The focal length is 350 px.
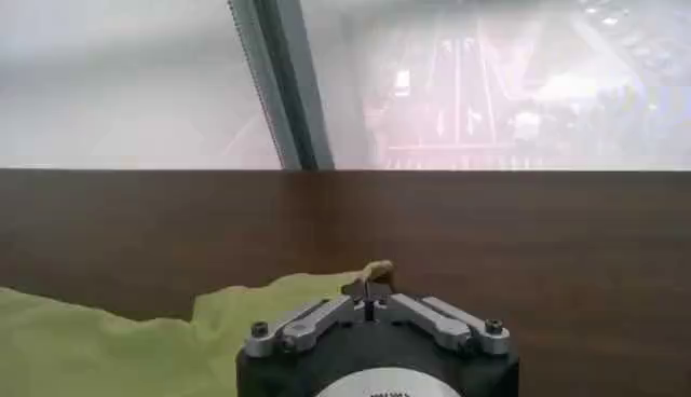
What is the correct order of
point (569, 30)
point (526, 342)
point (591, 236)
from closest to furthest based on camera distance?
1. point (526, 342)
2. point (591, 236)
3. point (569, 30)

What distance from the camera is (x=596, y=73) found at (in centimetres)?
46.6

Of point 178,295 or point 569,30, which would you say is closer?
point 178,295

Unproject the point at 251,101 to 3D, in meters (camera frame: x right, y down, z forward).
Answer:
(-0.165, -0.173, 0.598)

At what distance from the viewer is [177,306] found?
12.14 inches

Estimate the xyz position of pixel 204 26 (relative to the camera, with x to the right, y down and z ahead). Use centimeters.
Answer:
(-21.9, -27.0, 53.2)

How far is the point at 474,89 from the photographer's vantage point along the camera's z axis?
0.514 m

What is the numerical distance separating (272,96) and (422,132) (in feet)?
0.831

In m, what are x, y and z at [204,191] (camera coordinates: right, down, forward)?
(-0.186, -0.016, 0.455)

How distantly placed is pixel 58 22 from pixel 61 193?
0.289m

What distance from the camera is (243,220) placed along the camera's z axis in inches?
15.48

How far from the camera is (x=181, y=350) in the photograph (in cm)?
26.8

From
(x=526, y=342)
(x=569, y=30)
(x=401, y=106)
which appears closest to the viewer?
(x=526, y=342)

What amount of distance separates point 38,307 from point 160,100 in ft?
1.345

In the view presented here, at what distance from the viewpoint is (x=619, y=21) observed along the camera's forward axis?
1.395 ft

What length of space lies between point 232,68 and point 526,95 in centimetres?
45.2

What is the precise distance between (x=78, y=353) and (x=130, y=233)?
15.4 cm

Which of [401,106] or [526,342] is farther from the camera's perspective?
[401,106]

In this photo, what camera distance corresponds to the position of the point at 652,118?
485 millimetres

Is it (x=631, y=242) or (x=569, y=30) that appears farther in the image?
(x=569, y=30)

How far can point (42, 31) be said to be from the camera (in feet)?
1.908

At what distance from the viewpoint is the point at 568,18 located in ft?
1.429

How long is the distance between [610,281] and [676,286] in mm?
41
